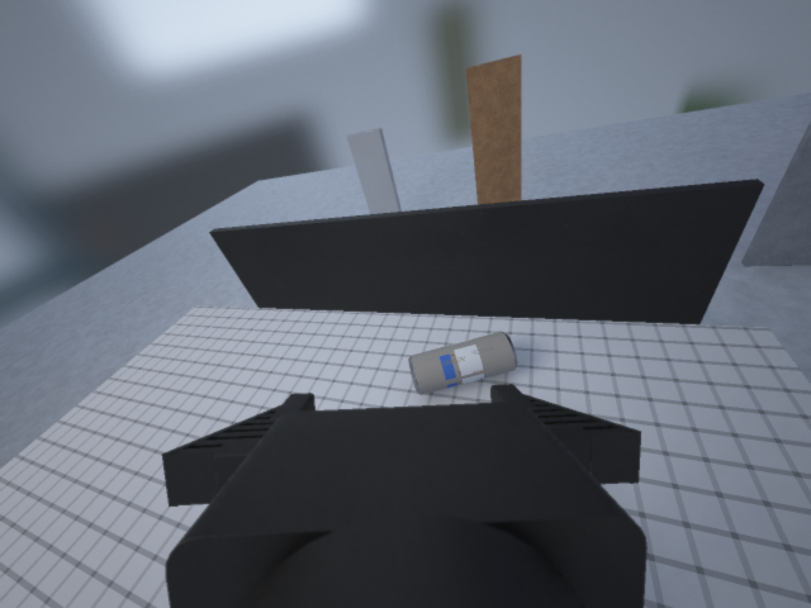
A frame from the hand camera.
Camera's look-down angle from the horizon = 37°
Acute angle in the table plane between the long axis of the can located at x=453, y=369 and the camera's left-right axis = 8°
